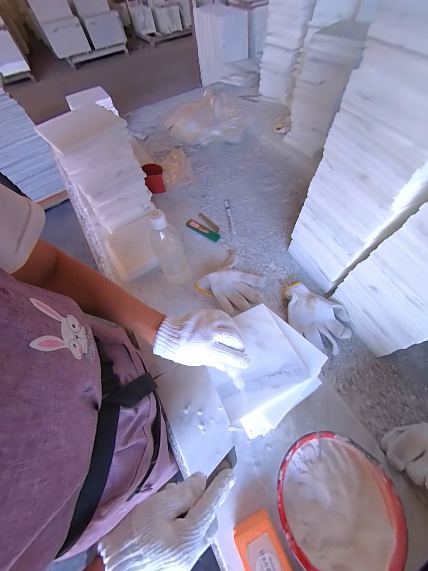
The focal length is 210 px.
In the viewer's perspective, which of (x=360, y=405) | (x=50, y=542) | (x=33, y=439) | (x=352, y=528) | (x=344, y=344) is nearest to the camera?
(x=33, y=439)

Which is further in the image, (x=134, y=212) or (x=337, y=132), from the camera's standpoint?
(x=134, y=212)

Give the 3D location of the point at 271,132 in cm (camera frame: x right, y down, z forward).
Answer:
(23.2, -61.7, 84.4)

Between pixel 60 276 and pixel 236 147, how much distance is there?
0.818 meters

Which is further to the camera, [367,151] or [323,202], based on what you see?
[323,202]

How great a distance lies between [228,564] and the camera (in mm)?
309

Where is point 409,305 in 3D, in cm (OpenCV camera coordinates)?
(30.7, 3.2, 32.9)

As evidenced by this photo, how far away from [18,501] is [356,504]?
421 millimetres

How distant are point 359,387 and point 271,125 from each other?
96.4 centimetres

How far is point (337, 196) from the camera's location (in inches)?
14.36

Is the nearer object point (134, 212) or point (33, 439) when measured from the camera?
point (33, 439)

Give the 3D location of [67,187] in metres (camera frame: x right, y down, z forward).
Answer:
(-0.553, -0.369, 0.791)

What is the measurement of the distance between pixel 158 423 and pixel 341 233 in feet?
1.502

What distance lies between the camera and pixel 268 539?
298 mm

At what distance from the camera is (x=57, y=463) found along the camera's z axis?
6.61 inches

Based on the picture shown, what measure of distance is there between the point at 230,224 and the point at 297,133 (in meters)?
0.471

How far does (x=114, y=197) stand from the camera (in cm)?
55.0

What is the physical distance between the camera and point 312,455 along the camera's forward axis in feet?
1.103

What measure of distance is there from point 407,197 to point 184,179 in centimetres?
59.3

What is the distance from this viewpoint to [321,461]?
0.331 m

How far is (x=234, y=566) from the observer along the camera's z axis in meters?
0.308

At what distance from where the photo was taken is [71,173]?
0.451 metres

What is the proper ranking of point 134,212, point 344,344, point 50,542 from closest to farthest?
1. point 50,542
2. point 344,344
3. point 134,212
